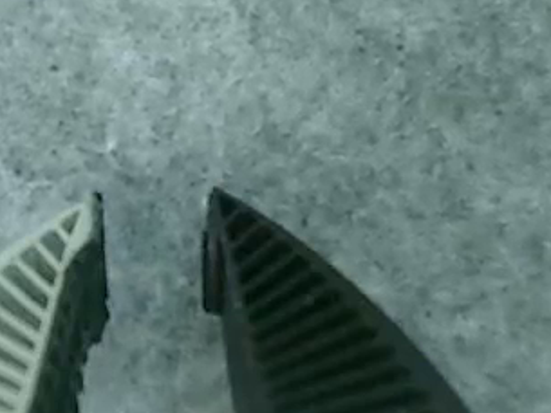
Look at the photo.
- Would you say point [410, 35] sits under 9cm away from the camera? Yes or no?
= No.
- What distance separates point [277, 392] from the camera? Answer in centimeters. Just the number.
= 8.7
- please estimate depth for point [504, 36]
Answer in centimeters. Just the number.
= 13.3
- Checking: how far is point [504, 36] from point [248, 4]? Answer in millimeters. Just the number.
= 42
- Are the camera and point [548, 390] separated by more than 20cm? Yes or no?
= No.
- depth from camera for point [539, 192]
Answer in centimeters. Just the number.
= 14.0
